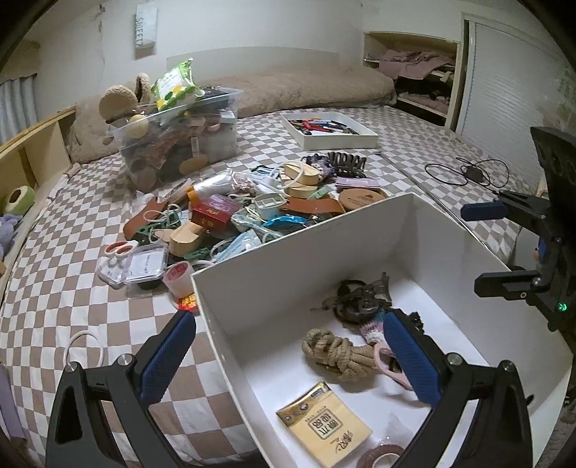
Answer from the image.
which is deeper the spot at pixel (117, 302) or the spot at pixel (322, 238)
the spot at pixel (117, 302)
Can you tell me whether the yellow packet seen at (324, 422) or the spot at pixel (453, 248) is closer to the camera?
the yellow packet seen at (324, 422)
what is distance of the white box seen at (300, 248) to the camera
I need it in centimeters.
about 20.5 cm
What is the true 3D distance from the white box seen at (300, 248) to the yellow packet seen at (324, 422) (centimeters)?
about 16.0 cm
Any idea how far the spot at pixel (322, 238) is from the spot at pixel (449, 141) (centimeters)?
about 110.8 cm
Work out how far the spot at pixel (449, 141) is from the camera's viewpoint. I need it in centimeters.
about 84.6 cm
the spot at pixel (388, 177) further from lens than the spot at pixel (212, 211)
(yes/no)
yes
